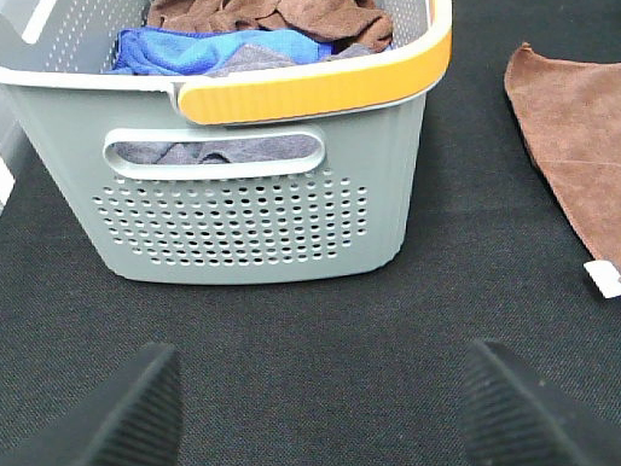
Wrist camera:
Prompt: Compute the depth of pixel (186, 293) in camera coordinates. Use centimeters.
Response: Around 43.4 cm.

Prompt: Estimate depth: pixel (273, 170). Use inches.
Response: Around 12.7 in.

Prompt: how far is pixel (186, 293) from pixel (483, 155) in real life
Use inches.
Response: Around 10.7 in.

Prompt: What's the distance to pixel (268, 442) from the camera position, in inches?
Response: Around 14.2 in.

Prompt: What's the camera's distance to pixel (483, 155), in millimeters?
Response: Around 508 mm.

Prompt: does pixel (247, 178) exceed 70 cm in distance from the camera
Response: No.

